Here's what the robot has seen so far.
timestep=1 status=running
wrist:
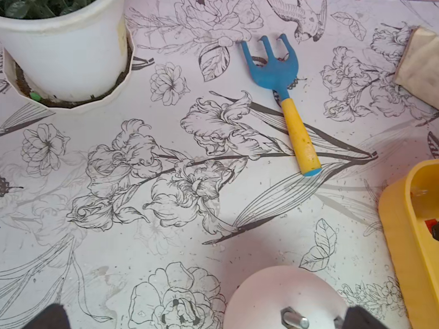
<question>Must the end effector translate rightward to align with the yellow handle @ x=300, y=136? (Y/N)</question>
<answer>Y</answer>
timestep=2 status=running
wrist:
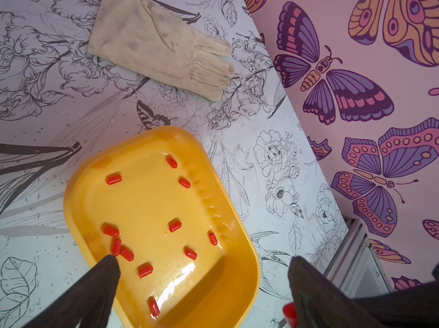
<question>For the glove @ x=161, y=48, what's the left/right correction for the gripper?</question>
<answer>Left: 7.4 centimeters</answer>
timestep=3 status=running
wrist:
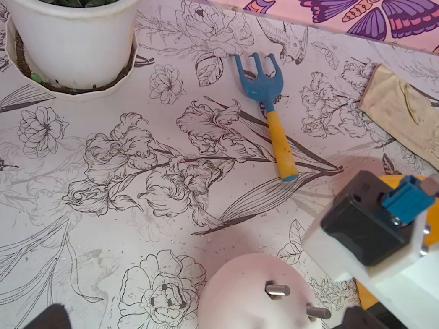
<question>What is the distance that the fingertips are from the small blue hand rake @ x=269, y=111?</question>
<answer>Approx. 37.9 centimeters</answer>
